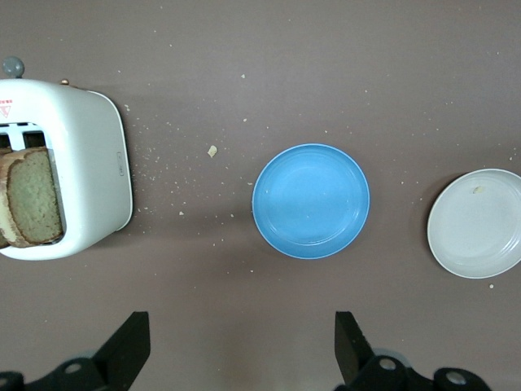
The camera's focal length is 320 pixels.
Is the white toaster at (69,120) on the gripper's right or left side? Horizontally, the white toaster at (69,120) is offset from the gripper to the left.
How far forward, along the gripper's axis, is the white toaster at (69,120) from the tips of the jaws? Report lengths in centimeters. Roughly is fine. The axial distance from the jaws to the white toaster at (69,120) is 23 centimeters.
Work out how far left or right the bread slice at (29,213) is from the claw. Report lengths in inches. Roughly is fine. The left-right offset of the bread slice at (29,213) with respect to the end effector is 10 inches to the left.
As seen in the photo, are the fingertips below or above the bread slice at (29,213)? The fingertips appear below the bread slice at (29,213) in the photo.
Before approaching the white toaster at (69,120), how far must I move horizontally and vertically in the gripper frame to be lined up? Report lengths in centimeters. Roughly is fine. To line the gripper up with the white toaster at (69,120) in its own frame, it should move 22 centimeters to the left and 14 centimeters up.
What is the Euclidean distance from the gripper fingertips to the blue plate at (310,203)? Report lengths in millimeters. The blue plate at (310,203) is located 402 millimeters from the end effector's fingertips.
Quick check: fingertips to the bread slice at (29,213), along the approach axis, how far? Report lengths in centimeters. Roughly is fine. For the fingertips to be even with the bread slice at (29,213), the arm must advance 20 centimeters.
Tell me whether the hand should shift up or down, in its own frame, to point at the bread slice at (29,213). In the gripper frame, pointing straight at the bread slice at (29,213) requires the gripper to move up.
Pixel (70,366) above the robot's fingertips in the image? No.
